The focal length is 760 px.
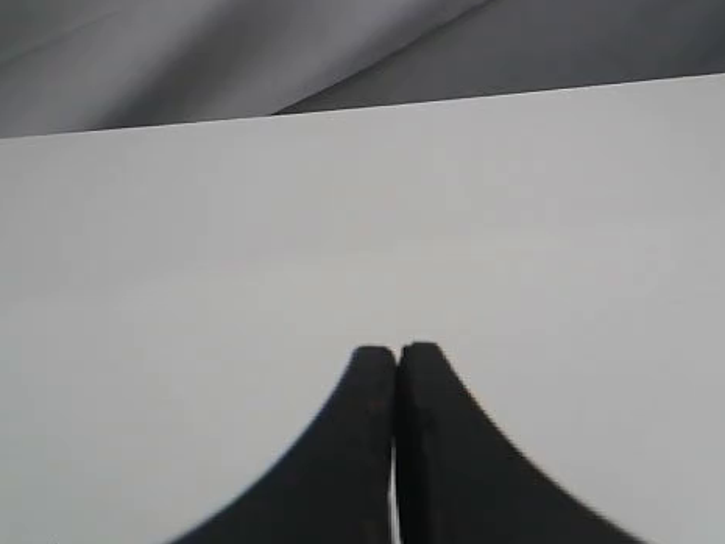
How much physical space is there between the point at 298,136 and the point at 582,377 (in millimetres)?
347

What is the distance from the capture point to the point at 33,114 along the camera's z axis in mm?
890

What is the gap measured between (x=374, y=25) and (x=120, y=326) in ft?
1.91

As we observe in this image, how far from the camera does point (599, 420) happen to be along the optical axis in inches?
13.80

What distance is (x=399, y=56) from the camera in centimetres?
93.2

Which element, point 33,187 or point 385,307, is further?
point 33,187

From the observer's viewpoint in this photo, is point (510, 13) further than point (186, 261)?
Yes

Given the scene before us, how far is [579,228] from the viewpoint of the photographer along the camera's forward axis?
0.48 meters

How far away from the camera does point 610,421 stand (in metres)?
0.35

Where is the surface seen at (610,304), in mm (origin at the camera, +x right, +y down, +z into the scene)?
(135, 18, 416)

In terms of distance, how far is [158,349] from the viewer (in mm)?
424

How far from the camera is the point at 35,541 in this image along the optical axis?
33.1 centimetres

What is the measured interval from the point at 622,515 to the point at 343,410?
25.2cm

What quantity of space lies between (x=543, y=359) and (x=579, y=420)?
43mm

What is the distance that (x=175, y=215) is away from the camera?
1.781 ft

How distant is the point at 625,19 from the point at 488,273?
0.66 meters

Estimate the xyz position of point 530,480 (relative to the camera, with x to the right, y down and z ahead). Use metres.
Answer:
(0.017, 0.021, 0.079)

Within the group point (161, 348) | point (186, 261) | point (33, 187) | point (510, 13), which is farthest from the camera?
point (510, 13)

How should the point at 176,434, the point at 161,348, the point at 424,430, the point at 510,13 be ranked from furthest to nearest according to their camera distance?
the point at 510,13
the point at 161,348
the point at 176,434
the point at 424,430

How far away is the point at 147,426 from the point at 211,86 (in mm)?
609

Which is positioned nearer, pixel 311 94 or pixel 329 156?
pixel 329 156

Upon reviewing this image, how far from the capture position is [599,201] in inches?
19.83

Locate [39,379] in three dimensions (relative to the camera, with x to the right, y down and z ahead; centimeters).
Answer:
(-16.7, 5.5, 41.4)
